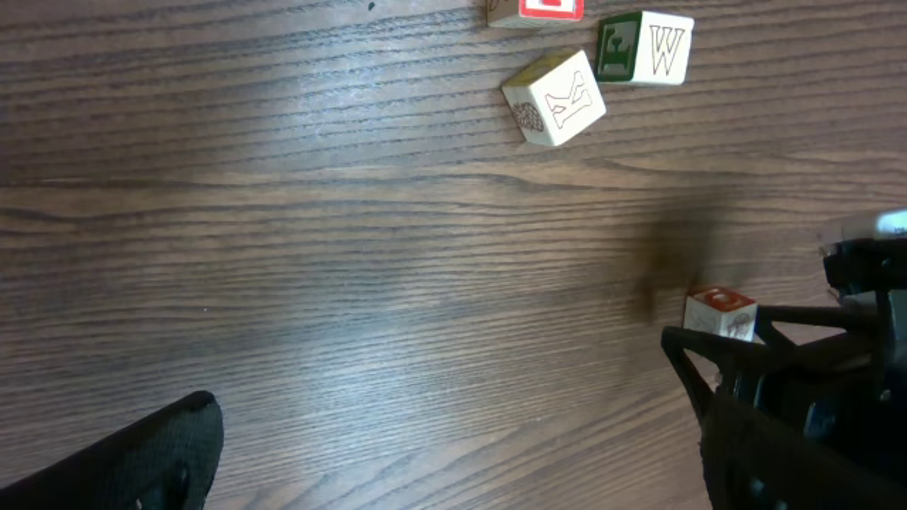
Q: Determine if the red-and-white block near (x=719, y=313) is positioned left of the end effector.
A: No
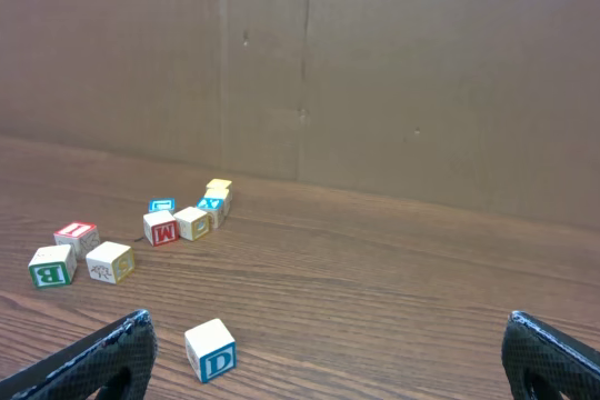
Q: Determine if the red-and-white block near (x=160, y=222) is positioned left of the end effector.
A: Yes
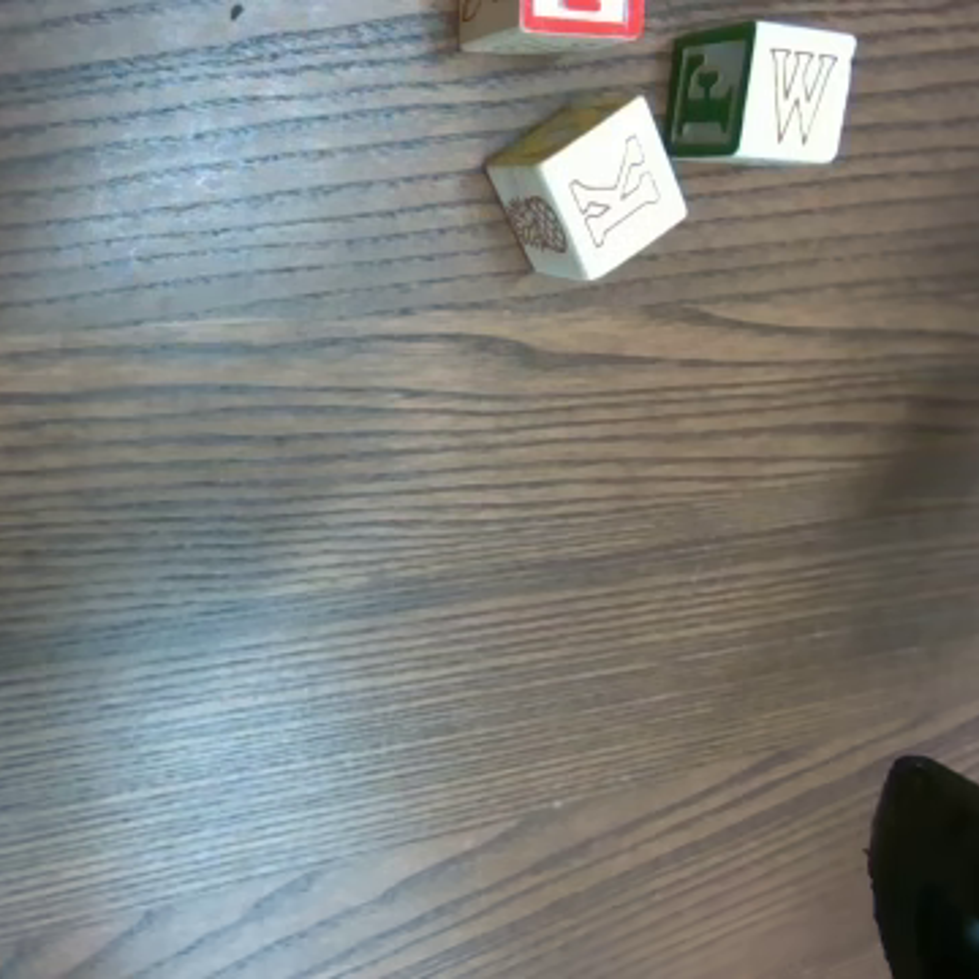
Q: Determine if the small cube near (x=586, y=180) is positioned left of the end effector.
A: No
